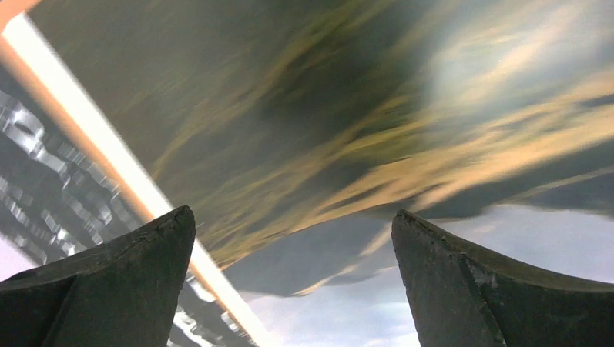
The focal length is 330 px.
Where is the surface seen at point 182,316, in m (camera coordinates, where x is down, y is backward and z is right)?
(0.134, -0.306, -0.117)

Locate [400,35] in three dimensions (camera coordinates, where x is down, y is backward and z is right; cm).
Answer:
(-6.2, -14.9, 4.2)

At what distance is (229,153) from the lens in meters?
0.197

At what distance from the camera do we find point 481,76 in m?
0.153

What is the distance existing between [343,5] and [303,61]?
3.1cm

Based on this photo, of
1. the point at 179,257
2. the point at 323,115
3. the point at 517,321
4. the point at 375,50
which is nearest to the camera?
the point at 517,321

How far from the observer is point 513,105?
157 mm

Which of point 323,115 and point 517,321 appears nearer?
point 517,321

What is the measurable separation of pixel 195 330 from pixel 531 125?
316 millimetres

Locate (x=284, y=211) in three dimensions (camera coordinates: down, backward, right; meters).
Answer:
(0.024, -0.214, -0.014)

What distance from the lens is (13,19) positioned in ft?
0.580

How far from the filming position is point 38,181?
241mm

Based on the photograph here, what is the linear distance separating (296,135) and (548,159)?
0.128 metres

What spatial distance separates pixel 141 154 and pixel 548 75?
22.2cm

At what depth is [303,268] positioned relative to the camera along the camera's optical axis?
23.9 cm

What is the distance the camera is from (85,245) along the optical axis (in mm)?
272

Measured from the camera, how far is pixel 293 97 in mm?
173

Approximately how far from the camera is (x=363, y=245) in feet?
0.715

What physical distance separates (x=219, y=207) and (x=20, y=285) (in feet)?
0.537

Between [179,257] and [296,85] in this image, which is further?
[296,85]

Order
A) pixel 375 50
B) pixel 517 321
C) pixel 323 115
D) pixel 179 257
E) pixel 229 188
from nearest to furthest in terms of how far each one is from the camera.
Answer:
pixel 517 321 < pixel 179 257 < pixel 375 50 < pixel 323 115 < pixel 229 188

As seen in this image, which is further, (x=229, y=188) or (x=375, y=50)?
(x=229, y=188)

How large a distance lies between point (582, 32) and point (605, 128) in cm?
4.8
